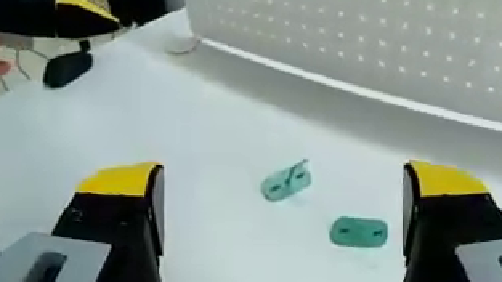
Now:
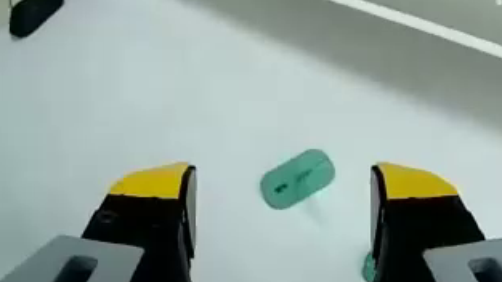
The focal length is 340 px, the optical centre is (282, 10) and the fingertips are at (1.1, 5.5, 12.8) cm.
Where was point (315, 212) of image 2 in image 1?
[300, 204]
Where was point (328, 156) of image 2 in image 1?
[308, 169]
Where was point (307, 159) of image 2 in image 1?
[295, 168]
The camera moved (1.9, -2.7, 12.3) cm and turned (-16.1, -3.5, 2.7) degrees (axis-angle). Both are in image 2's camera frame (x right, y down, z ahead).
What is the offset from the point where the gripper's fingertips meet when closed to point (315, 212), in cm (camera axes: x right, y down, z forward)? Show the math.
Same point in image 1: (300, 204)
Lens distortion: large, but it has little effect on this depth
Corrected for the turn = (300, 204) rotated by (16.1, 3.5, -2.7) degrees = (324, 92)
Disparity in y = 92 − 212 = -120 px
Pixels from centre = 92 − 10 = 82 px
Depth = (focal length × move down − pixels from centre × move ahead) ÷ disparity = (340 × (-2.7) − 82 × 12.3) ÷ (-120) = (-918 − 1008.6) ÷ (-120) = -1926.6 ÷ (-120) = 16.1 cm
Right of the camera ≈ 1.8 cm
Down from the camera ≈ 11.0 cm
Offset = (right, down, depth) − fingertips = (1.8, 11.0, 16.1) − (1.1, 5.5, 12.8) = (0.7, 5.5, 3.3) cm
Between the fingers? no
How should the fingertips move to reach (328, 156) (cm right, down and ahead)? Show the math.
Same point in image 1: (308, 169)
Lens distortion: too large to triangulate
Depth by eye ≈ 18.8 cm
Right of the camera ≈ 2.7 cm
Down from the camera ≈ 8.7 cm
Offset = (right, down, depth) − fingertips = (2.7, 8.7, 18.8) − (1.1, 5.5, 12.8) = (1.6, 3.2, 6.0) cm
Between the fingers? no
